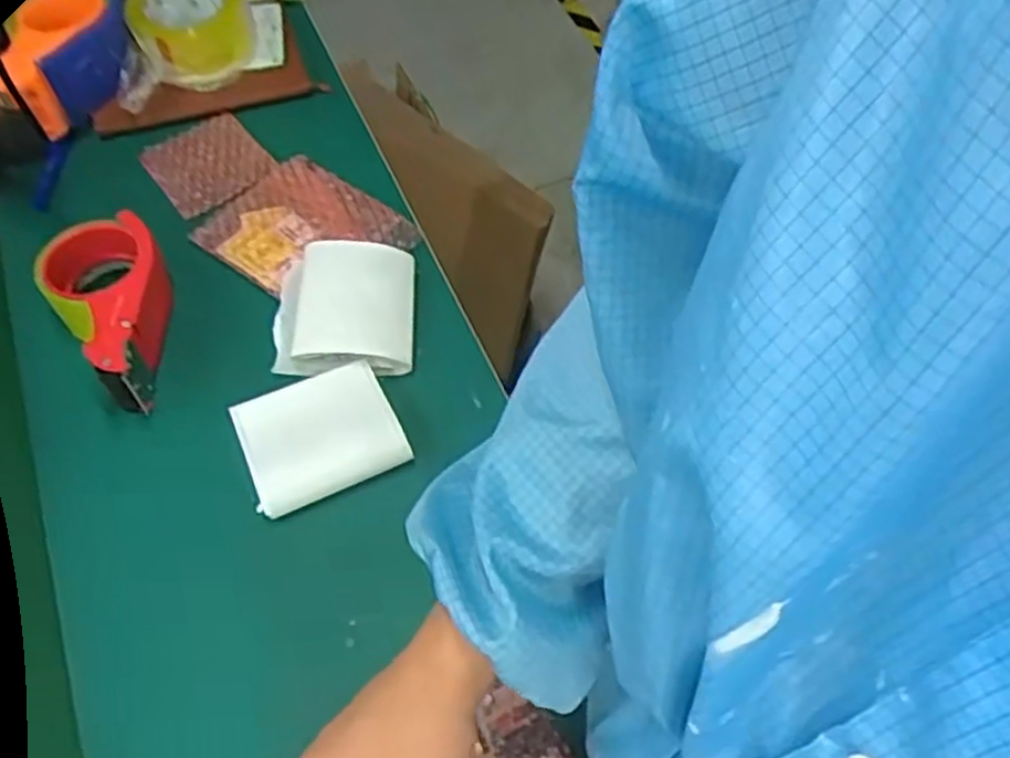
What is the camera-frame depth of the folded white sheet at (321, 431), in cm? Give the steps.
Edge pixels: (246, 464), (393, 409)
Actual size parallel to the image plane ≈ 12.1 cm
Size in the image = √((393 - 246)² + (464 - 409)²) = 157 px
Focal length ≈ 850 px
Depth = focal length · actual size / size in the image = 850 · 12.1 / 157 = 65.5 cm
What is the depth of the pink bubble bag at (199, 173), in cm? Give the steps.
Edge pixels: (161, 191), (251, 134)
Actual size parallel to the image plane ≈ 10.5 cm
Size in the image = √((251 - 161)² + (191 - 134)²) = 107 px
Depth = focal length · actual size / size in the image = 850 · 10.5 / 107 = 83.4 cm
